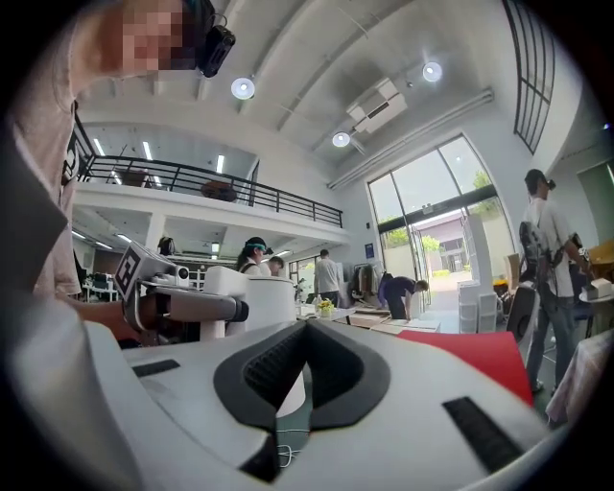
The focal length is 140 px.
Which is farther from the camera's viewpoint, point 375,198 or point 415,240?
point 375,198

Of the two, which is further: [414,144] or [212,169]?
[212,169]

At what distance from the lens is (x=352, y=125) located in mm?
3119

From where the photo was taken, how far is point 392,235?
138.98 inches

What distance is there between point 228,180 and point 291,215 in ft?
5.90

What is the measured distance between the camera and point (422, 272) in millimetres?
2911

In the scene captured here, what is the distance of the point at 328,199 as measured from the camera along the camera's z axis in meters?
4.37

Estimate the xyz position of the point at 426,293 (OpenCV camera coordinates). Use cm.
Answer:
(286.8, 119.7, 279.7)

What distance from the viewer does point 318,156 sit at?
4.26m

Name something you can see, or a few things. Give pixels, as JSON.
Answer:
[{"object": "kettle", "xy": [264, 297]}]

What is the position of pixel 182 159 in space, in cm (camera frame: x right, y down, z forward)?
(-367.8, -250.9, 314.2)

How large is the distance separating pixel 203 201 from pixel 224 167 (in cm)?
219.2

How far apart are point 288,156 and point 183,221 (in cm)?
316.4

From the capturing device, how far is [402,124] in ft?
8.96

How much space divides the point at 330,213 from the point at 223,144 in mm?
3573

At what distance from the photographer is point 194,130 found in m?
2.55

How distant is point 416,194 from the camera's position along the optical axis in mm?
3041

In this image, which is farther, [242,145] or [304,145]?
[304,145]
